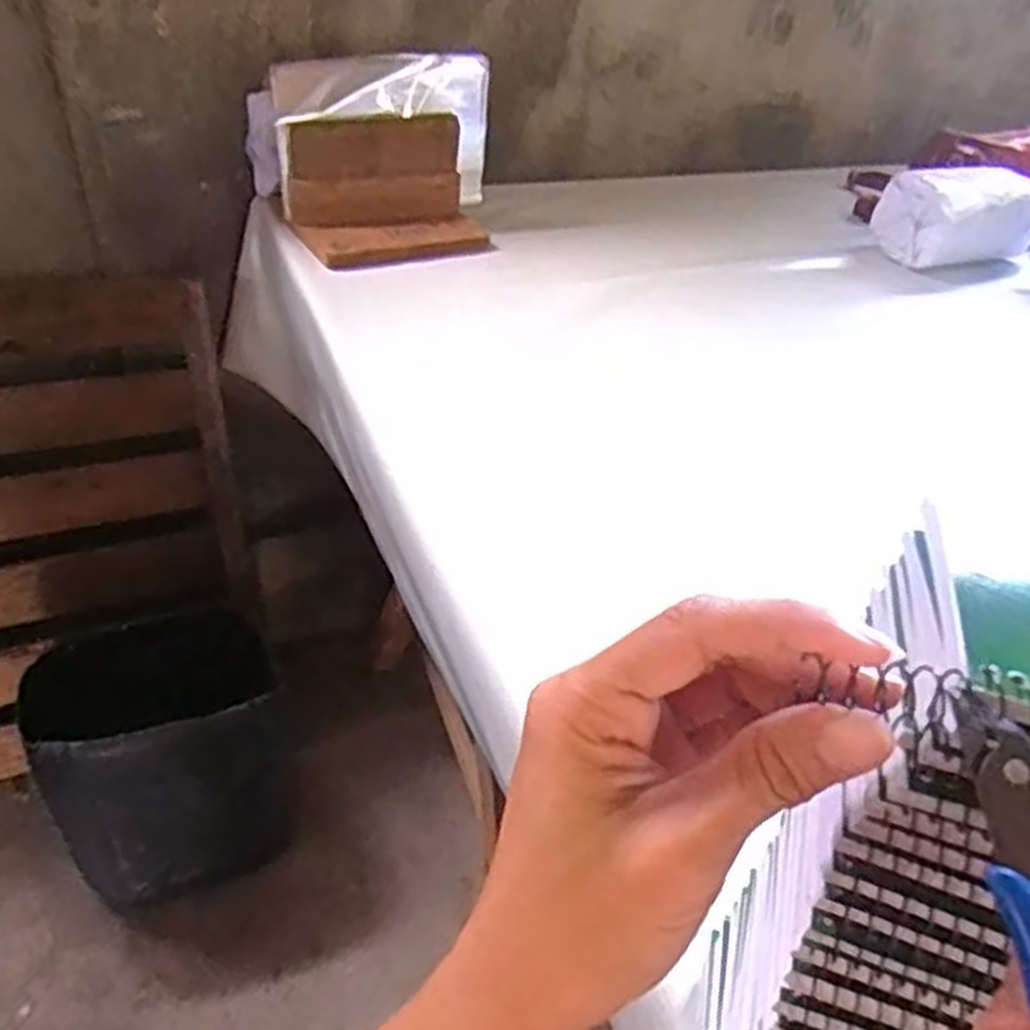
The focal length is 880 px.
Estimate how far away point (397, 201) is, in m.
0.974
